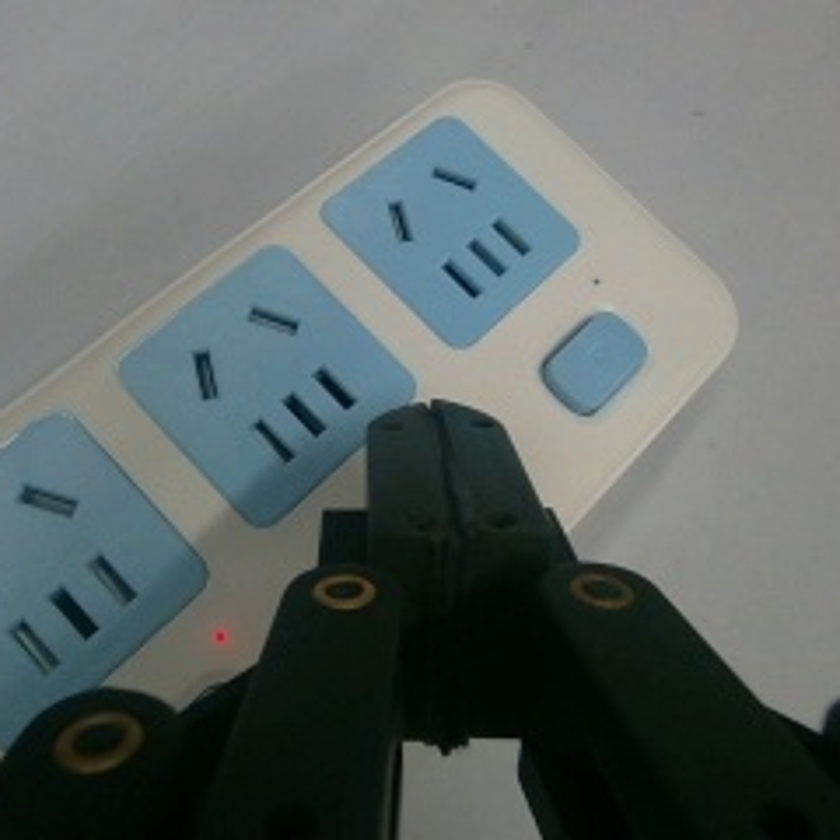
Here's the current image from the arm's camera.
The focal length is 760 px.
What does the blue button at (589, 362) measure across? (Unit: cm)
approx. 1.2 centimetres
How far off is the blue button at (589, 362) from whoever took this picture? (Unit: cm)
approx. 12.5 centimetres
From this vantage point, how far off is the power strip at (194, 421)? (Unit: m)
approx. 0.113 metres
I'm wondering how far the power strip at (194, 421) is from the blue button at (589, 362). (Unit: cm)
approx. 6.4 centimetres
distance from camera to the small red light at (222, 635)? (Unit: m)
approx. 0.105 metres
